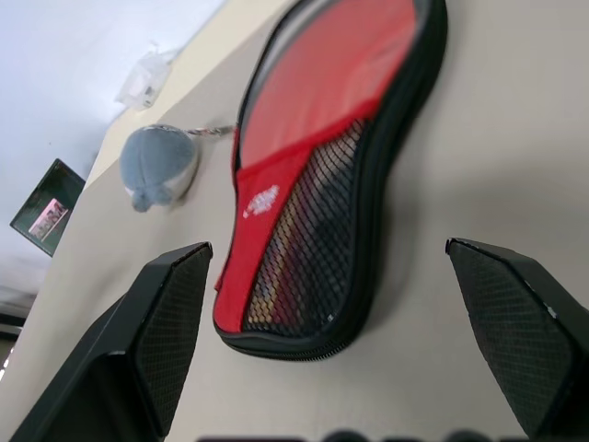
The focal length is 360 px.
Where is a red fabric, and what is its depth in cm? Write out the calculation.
Position in the image: (264, 184)
Edges: (213, 315), (278, 153)
Size in the image = √((278 - 213)² + (315 - 153)²) = 175 px
Physical size ≈ 10.9 cm
Distance from the camera = focal length · physical size / size in the image = 360 · 10.9 / 175 = 22.4 cm
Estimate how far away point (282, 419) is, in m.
0.177
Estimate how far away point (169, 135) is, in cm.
34.3
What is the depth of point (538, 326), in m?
0.067
